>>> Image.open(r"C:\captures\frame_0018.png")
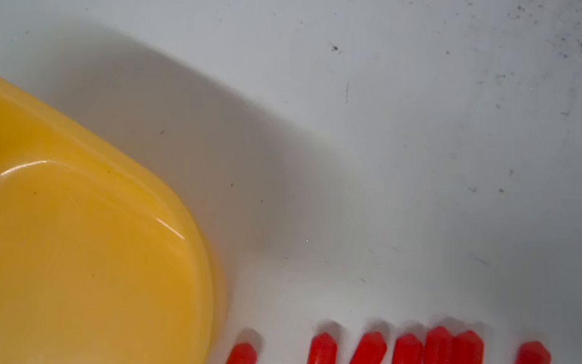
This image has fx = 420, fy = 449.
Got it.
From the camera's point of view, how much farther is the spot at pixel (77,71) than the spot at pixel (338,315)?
I'd say 3.3 centimeters.

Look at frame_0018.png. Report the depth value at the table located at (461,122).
Looks like 20.3 centimeters.

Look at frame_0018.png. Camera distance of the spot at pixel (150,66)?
21.9 centimeters, roughly.

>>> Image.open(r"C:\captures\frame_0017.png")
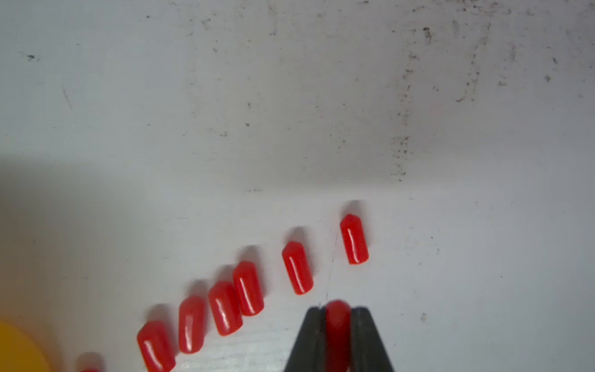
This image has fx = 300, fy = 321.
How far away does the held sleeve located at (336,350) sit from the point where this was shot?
The camera is 8.8 centimeters from the held sleeve located at (336,350).

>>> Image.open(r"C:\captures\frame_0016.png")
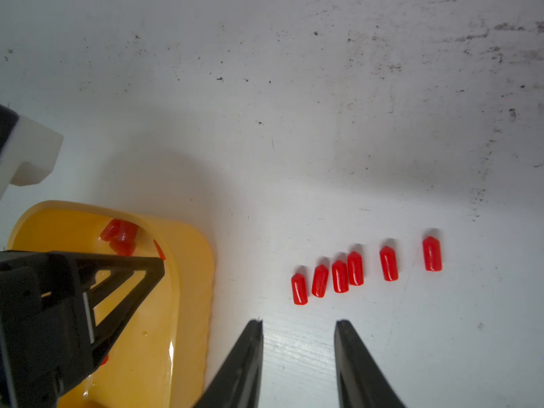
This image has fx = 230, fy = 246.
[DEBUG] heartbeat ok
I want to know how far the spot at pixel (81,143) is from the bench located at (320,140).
It comes to 25.9 centimeters.

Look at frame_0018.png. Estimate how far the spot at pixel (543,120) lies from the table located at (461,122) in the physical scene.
Somewhere around 3.7 centimeters.

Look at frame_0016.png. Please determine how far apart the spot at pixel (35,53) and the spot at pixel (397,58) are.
39.4 centimeters

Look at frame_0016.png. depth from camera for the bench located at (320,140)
I'd estimate 19.5 centimeters.

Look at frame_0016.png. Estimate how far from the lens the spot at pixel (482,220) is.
Roughly 15.9 centimeters from the viewpoint.

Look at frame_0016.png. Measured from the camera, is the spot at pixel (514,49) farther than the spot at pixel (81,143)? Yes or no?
No.

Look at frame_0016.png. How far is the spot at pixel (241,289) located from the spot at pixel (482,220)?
Approximately 20.5 centimeters.

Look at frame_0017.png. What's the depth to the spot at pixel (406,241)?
Somewhere near 16.7 centimeters.

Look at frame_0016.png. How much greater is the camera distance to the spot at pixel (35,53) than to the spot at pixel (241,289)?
The spot at pixel (35,53) is farther by 7.6 centimeters.

